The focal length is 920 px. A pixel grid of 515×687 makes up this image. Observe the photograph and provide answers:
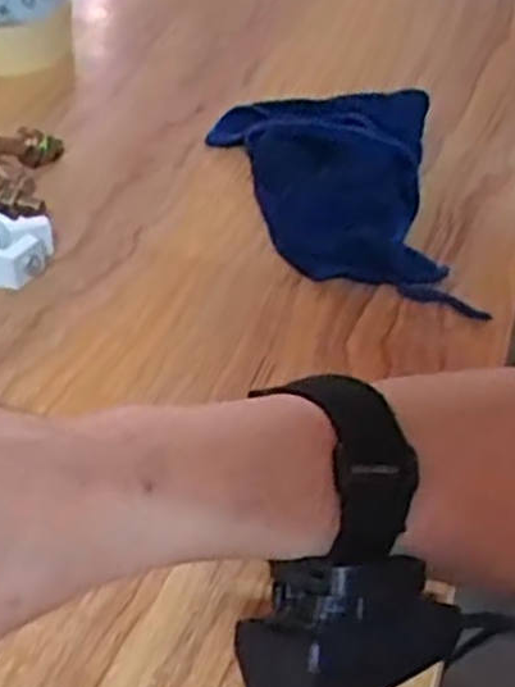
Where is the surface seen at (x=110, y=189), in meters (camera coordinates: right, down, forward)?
(-0.080, -0.083, 0.501)

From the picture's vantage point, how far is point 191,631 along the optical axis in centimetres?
30.2

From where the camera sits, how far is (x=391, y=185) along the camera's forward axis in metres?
0.468

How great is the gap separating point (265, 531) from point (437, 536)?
0.195 feet

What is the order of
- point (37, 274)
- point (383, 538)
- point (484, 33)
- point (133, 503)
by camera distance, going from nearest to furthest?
1. point (133, 503)
2. point (383, 538)
3. point (37, 274)
4. point (484, 33)

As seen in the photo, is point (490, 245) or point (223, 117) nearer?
point (490, 245)

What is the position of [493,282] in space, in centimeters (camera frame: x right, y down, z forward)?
(11.6, -2.9, 45.9)

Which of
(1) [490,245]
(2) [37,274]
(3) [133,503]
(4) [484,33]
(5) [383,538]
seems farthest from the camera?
(4) [484,33]

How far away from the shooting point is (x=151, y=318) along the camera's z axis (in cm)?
42.8

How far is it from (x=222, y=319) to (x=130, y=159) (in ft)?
0.482

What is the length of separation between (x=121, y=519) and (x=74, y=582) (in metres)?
0.018

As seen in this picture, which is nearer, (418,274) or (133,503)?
(133,503)

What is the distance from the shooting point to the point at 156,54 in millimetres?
648

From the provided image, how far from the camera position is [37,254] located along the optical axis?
1.416 feet

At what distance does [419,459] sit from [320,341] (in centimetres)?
14.9

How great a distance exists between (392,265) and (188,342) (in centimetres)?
10.8

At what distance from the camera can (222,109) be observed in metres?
0.574

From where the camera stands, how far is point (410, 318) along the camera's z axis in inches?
17.23

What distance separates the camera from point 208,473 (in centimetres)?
23.6

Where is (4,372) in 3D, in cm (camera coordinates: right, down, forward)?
(-10.9, 1.3, 39.1)

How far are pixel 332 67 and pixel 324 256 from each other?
0.312 meters

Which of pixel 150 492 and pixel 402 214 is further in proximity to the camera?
pixel 402 214

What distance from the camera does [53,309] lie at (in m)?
0.424
